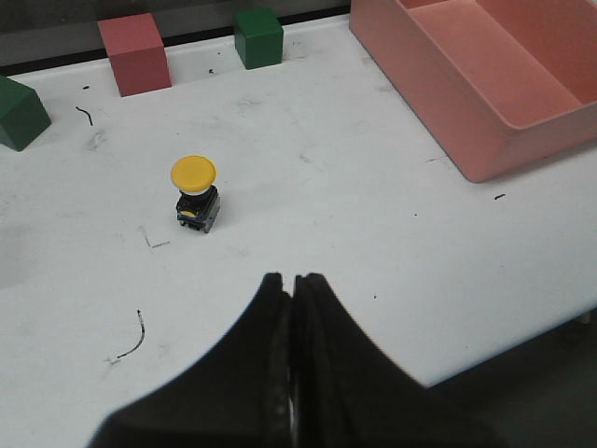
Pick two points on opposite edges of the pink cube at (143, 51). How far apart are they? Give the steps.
Actual size: about 5.7 cm
Opposite edges: (109, 59), (163, 48)
Size in the image = sqrt((163 - 109)^2 + (59 - 48)^2) = 55 px
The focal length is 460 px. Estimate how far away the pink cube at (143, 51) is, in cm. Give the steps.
Distance from the camera = focal length * actual size / size in the image = 460 * 5.7 / 55 = 47.7 cm
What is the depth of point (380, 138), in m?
0.54
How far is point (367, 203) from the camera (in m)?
0.48
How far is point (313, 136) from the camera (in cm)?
52.8
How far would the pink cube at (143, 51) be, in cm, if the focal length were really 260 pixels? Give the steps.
Distance from the camera = focal length * actual size / size in the image = 260 * 5.7 / 55 = 26.9 cm
